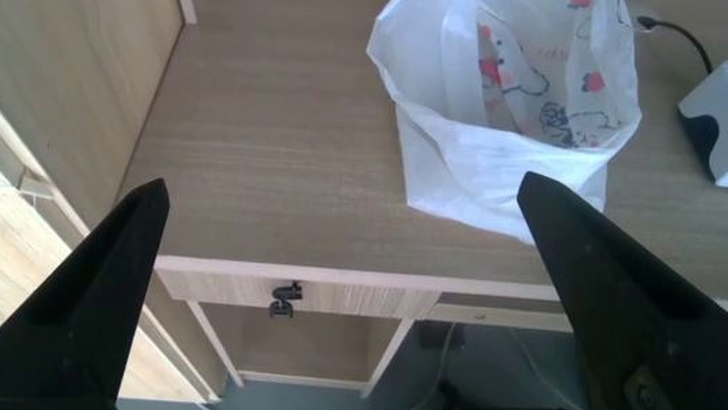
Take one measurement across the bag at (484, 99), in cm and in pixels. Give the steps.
Physical size: about 19.7 cm
Edge pixels: (392, 99), (636, 99)
Apparent size = 636 - 392 = 244 px
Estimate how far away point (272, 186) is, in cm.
42.9
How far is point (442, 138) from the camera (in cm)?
36.9
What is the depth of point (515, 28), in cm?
51.5
